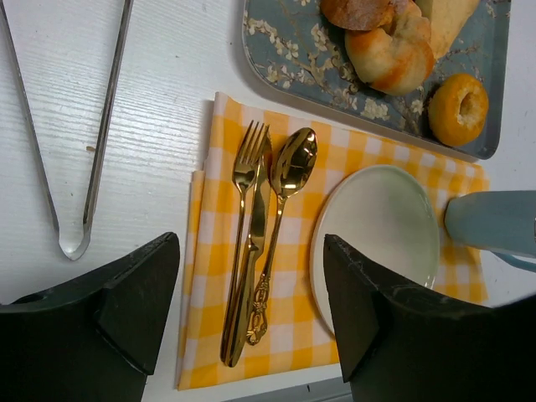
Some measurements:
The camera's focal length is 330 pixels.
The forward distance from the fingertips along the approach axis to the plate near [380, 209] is 15.5 cm.
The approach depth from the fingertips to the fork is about 13.3 cm.
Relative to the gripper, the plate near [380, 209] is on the right.
